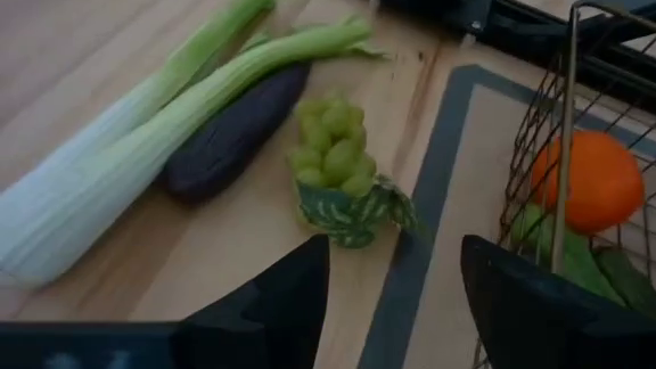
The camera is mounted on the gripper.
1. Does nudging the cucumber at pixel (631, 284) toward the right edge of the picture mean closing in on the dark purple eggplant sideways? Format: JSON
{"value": "no"}
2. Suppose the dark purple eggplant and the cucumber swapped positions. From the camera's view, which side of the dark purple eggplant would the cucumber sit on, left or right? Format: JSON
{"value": "left"}
